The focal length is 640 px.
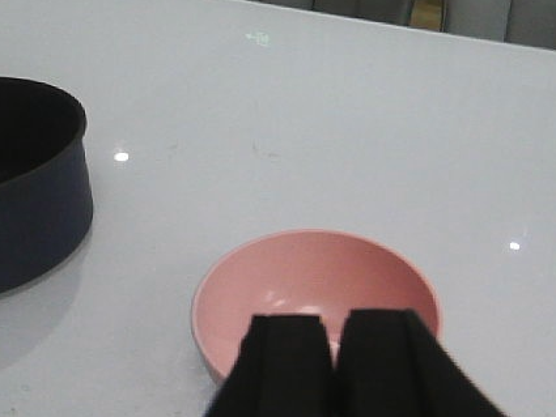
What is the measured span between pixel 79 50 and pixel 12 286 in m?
0.424

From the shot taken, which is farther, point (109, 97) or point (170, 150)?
point (109, 97)

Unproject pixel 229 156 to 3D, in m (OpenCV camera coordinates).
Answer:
(-0.044, -0.048, 0.591)

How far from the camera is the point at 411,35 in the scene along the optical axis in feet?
2.775

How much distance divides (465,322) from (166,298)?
19.9cm

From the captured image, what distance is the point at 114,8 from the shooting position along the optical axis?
2.981 feet

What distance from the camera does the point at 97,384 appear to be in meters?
0.383

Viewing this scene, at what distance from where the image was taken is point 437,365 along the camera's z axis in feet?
0.303

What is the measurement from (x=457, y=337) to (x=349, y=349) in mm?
335

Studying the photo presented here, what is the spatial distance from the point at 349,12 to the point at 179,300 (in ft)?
3.335

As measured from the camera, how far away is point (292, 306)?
408mm

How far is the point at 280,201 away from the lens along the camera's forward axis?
53.2cm

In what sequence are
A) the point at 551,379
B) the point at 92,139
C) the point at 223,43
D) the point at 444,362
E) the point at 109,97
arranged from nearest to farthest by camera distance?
the point at 444,362, the point at 551,379, the point at 92,139, the point at 109,97, the point at 223,43

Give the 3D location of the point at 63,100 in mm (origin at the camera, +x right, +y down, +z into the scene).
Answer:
(-163, -83, 504)

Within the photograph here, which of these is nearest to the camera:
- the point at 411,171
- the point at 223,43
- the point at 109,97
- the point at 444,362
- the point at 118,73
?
the point at 444,362

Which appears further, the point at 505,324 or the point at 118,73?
the point at 118,73

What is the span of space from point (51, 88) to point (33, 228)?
139 millimetres

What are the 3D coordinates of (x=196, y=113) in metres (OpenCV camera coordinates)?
(-0.082, -0.097, 0.660)

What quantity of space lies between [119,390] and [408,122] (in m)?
0.397

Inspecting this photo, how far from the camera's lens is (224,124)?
640 mm

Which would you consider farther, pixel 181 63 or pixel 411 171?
pixel 181 63

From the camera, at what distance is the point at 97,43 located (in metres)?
0.802

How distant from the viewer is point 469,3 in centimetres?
113.5
